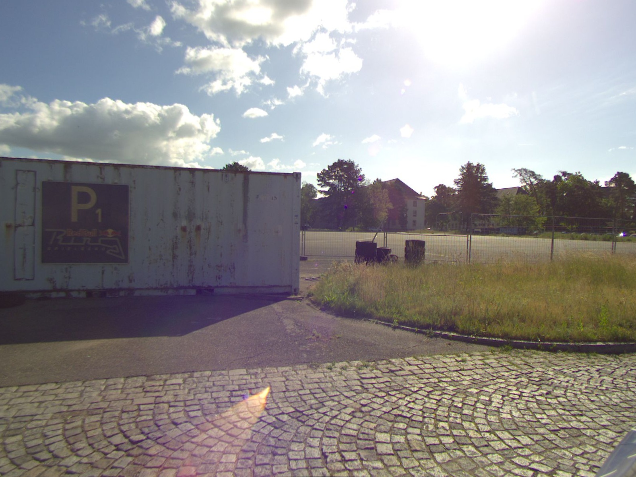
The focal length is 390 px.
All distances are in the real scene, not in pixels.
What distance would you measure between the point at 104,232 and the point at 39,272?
1.33 metres

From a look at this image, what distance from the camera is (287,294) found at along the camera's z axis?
8.50 metres

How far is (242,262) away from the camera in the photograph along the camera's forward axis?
8510 millimetres

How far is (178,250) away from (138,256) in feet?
2.54

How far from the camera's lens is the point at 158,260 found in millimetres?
8096

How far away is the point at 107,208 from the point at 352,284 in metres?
5.03

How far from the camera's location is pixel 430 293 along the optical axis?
791 centimetres

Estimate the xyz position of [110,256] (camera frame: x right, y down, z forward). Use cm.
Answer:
(-405, 35, 782)

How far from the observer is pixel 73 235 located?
7.65m

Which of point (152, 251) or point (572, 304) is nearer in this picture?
point (572, 304)

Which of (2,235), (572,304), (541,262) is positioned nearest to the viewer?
(572,304)

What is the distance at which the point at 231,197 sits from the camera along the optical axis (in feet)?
27.5

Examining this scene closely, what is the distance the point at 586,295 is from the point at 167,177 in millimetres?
8297

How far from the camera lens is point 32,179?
7504 mm

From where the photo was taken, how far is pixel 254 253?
28.1 feet

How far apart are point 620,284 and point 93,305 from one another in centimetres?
1104

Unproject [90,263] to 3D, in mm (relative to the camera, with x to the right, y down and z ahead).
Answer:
(-4434, 474, 7804)

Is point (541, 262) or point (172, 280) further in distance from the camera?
point (541, 262)

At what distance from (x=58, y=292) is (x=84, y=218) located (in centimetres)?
146

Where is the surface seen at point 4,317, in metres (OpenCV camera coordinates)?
(-4.75, 1.15, 6.11)

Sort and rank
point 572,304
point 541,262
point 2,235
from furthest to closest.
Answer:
point 541,262 → point 2,235 → point 572,304

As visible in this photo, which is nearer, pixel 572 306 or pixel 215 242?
pixel 572 306

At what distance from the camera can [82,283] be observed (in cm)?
776
